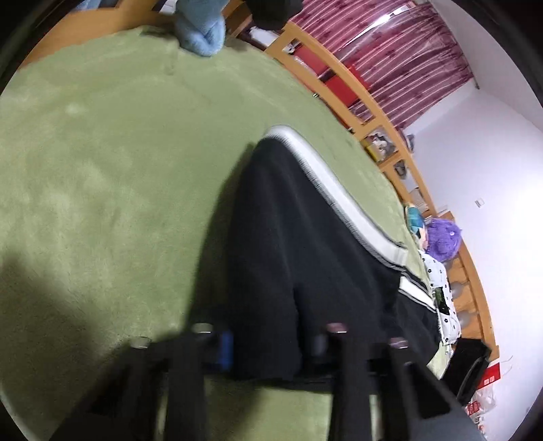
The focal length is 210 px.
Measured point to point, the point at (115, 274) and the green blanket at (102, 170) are 5.9 centimeters apart.
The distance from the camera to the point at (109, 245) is 7.4 centimeters.
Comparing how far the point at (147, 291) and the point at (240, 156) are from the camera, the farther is the point at (240, 156).
